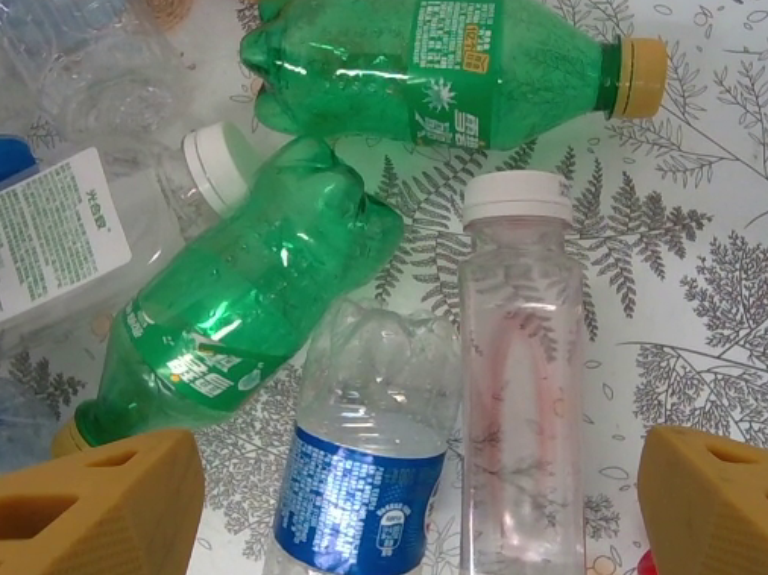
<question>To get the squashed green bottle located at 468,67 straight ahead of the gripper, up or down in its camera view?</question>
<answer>up</answer>
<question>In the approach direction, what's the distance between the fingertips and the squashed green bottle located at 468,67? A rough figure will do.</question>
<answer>approximately 6 inches</answer>
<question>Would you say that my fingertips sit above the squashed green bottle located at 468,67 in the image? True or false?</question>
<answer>false</answer>
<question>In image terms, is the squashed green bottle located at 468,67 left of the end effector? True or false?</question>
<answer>false</answer>
